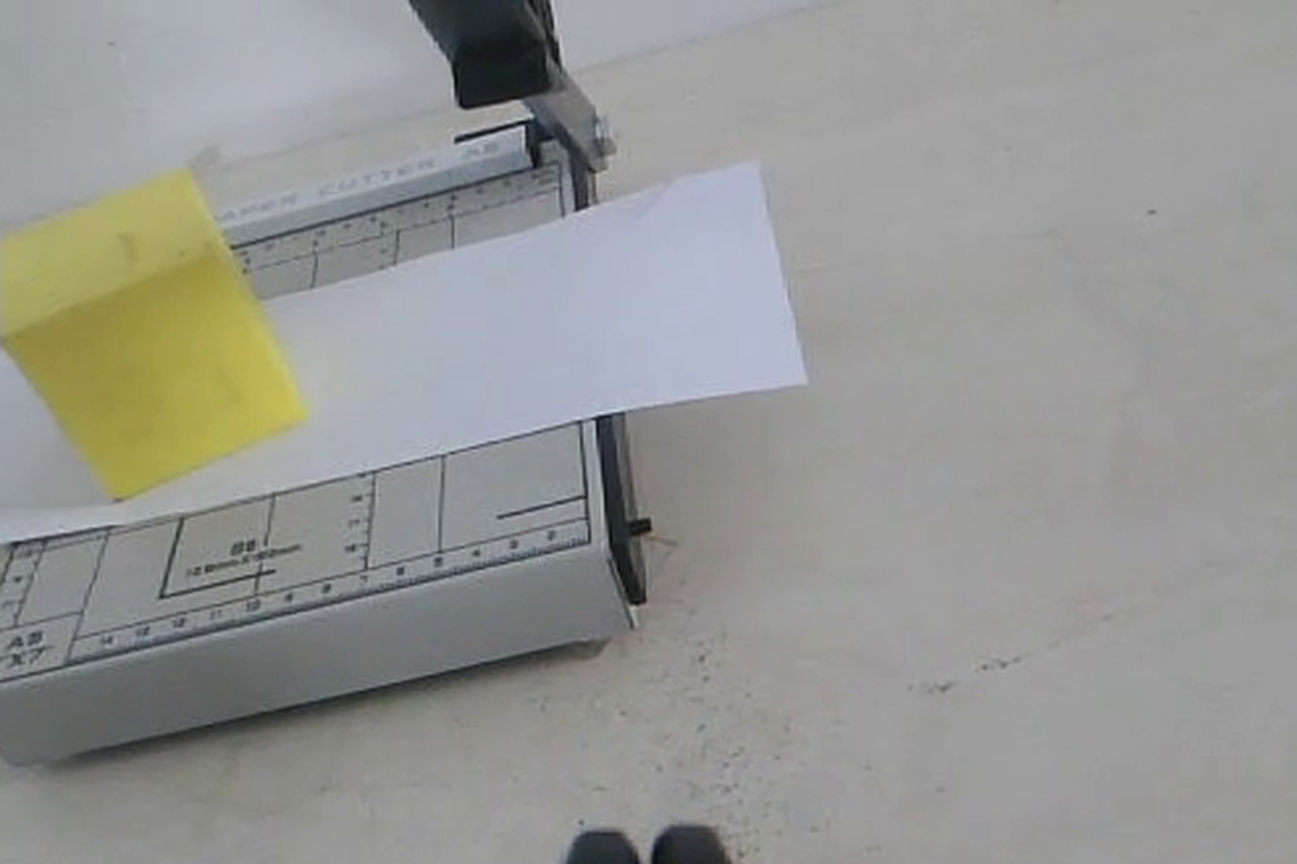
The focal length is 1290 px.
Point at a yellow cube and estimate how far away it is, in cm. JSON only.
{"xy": [132, 316], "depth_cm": 35.1}
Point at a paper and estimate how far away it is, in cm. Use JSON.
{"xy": [644, 300], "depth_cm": 38.7}
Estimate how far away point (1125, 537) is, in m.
0.333
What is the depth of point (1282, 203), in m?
0.411
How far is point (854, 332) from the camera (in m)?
0.418
